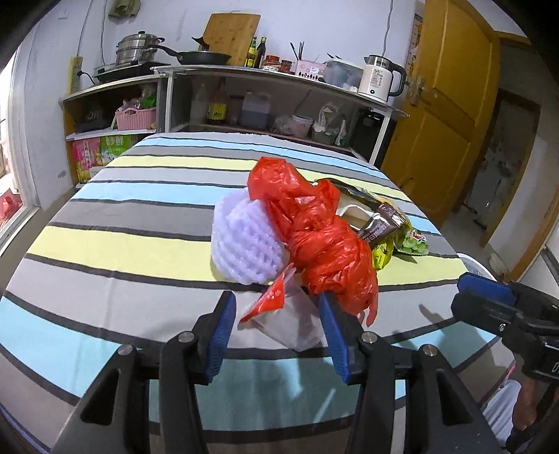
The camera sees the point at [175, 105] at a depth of 81.8 cm.
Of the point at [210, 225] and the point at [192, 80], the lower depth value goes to the point at [210, 225].
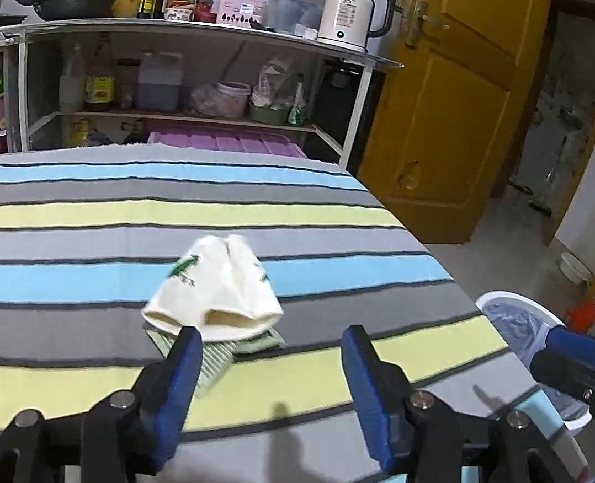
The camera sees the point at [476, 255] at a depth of 160.2 cm.
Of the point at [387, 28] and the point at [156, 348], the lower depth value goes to the point at [156, 348].
